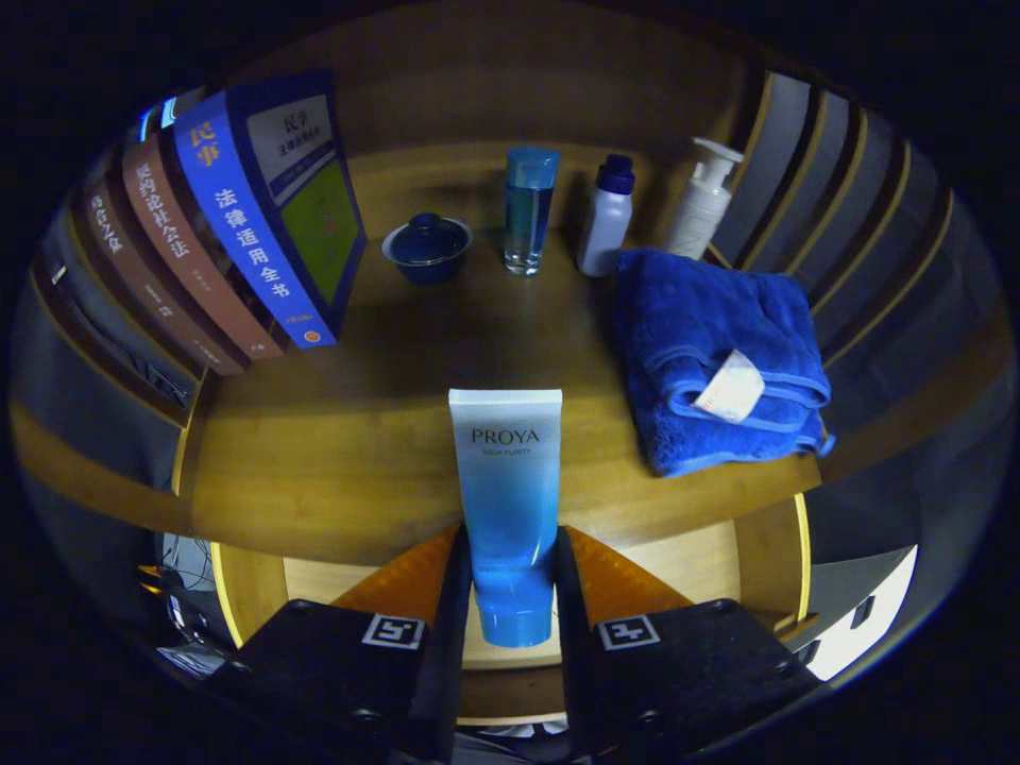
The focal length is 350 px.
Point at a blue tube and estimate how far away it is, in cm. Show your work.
Pixel: (508, 499)
Endpoints: (464, 518), (557, 518)
Span in the image = 557 − 464 = 93 px
Actual span ≈ 3.4 cm
Distance = focal length × actual span ÷ span in the image = 350 × 3.4 ÷ 93 = 12.8 cm
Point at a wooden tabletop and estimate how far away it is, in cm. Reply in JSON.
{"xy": [340, 446], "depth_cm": 21.2}
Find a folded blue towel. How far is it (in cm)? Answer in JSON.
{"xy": [717, 356], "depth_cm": 18.1}
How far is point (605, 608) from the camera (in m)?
0.075
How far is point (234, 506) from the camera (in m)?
0.178
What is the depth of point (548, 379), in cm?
24.8
